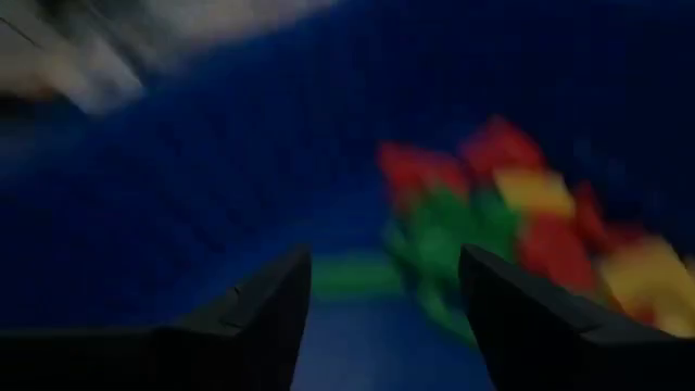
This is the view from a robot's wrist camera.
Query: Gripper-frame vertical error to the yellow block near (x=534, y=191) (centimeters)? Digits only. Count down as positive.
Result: 5.5
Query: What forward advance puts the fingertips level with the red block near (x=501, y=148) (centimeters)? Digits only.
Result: 26.0
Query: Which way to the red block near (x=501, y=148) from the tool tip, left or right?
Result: right
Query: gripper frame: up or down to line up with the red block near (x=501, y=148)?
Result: down
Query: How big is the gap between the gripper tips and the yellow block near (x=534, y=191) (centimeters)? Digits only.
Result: 27.2
